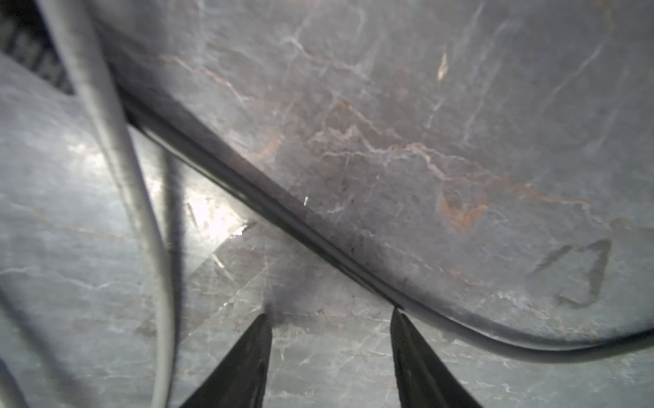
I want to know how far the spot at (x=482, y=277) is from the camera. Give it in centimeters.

~10.0 centimeters.

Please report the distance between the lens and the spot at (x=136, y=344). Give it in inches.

~3.8 inches.

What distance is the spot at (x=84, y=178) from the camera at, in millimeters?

~67 millimeters.

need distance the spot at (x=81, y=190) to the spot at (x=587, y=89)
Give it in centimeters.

~15.7 centimeters.

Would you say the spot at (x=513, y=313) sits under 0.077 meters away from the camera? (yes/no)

No.

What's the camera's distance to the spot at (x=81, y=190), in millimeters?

~69 millimeters.

